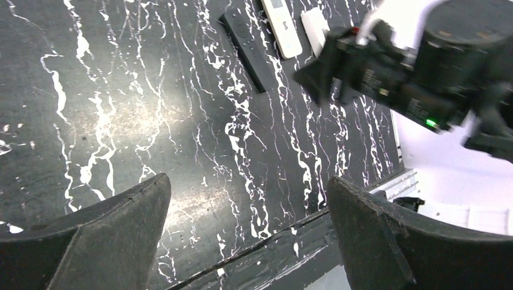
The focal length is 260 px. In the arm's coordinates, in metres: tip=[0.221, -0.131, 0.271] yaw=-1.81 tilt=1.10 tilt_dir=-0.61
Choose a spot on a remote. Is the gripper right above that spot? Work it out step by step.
Remote: pixel (282, 33)
Going straight down, the gripper lands at: (141, 175)
Error right in the image ≈ 0.235 m
Error up in the image ≈ 0.268 m
Image right, in the arm's axes = (cos(yaw), sin(yaw)) = (cos(-1.81), sin(-1.81)) = (-0.237, -0.972)
Image up, in the arm's axes = (-sin(yaw), cos(yaw)) = (0.972, -0.237)
Move = error right * image right + error up * image up = 0.235 * (-0.237, -0.972) + 0.268 * (0.972, -0.237) = (0.205, -0.292) m
Target = tip + move = (0.221, -0.131) + (0.205, -0.292) = (0.426, -0.423) m
Distance to move = sqrt(0.205^2 + (-0.292)^2) = 0.357 m
Lined up (within 0.02 m)? 0.357 >= 0.02, so no
